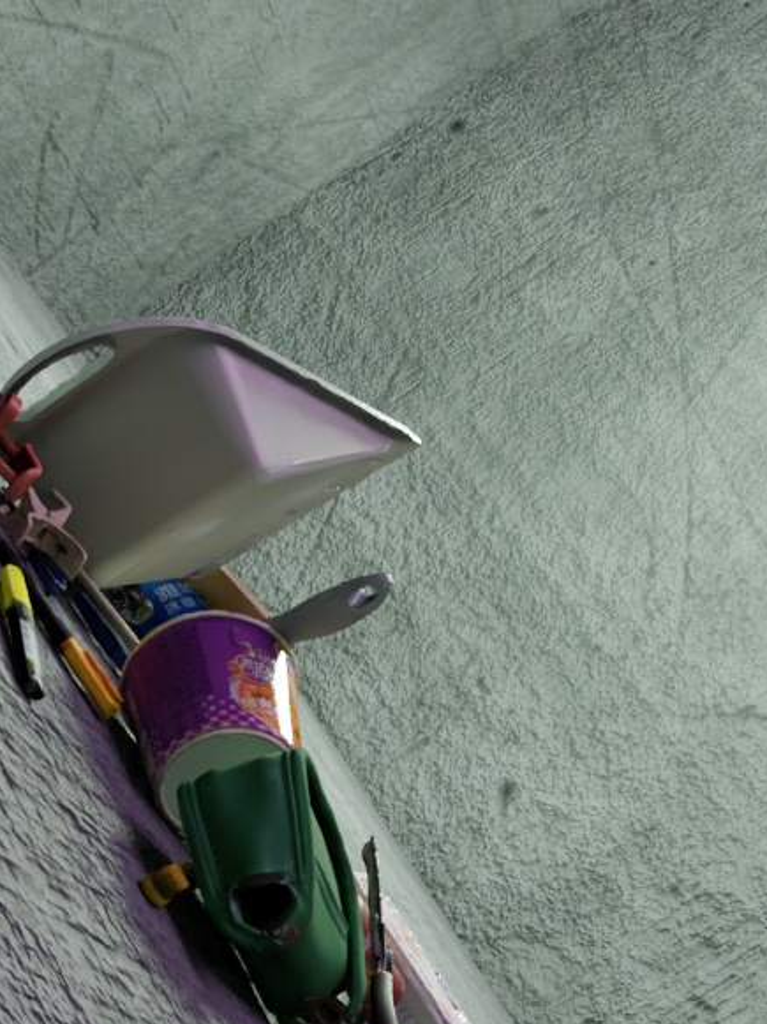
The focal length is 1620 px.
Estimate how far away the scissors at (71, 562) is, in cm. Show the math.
Opposite edges: (1, 505), (137, 646)
True size across the view ≈ 13.1 cm
Size in pixels = √((137 - 1)² + (646 - 505)²) = 196 px
Distance = focal length × true size / size in pixels = 1620 × 13.1 / 196 = 108.3 cm
